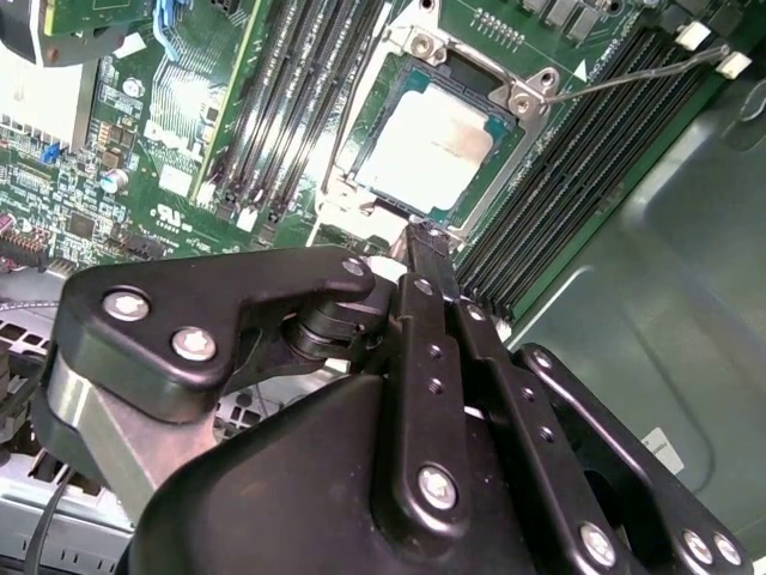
The cpu width (millimeters)? Answer in JSON.

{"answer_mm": 43}

distance camera the cpu
I need it in millimeters. Answer in JSON.

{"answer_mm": 196}

